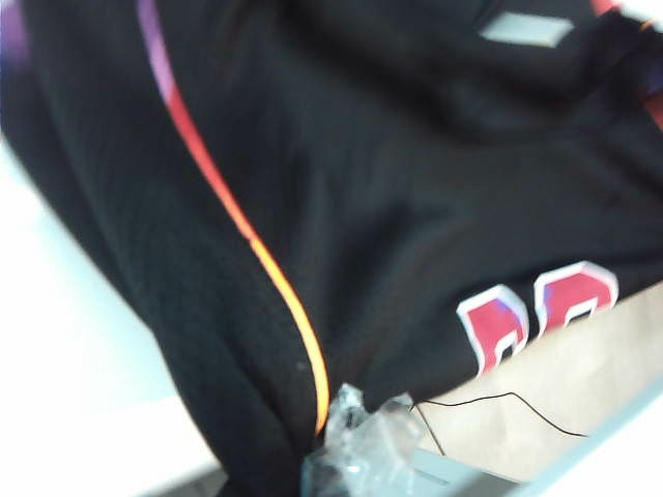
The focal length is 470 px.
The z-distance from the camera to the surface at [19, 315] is 0.162 m.
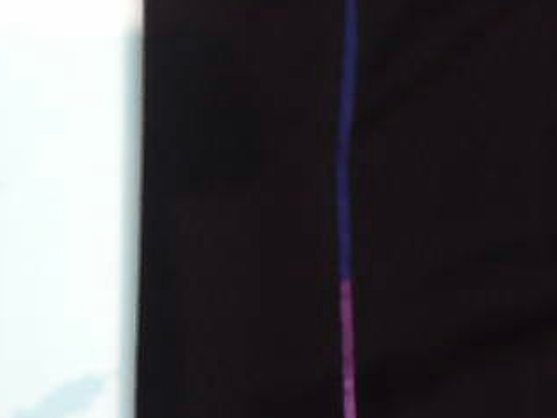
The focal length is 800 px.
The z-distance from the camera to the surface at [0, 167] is 0.131 m.
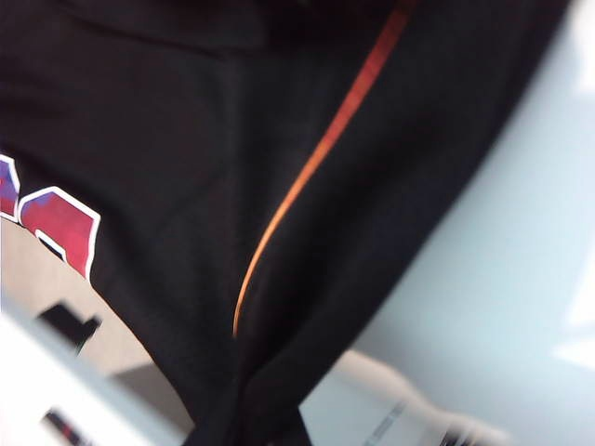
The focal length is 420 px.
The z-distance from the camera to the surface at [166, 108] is 0.209 m.
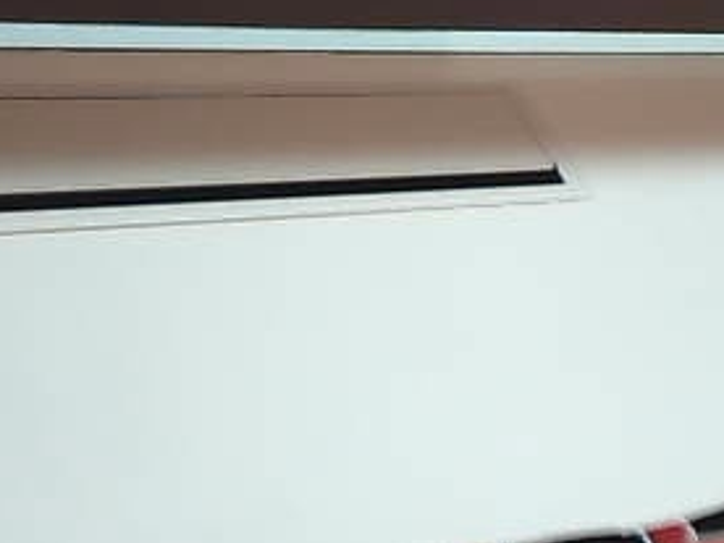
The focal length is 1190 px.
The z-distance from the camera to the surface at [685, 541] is 0.449 m.
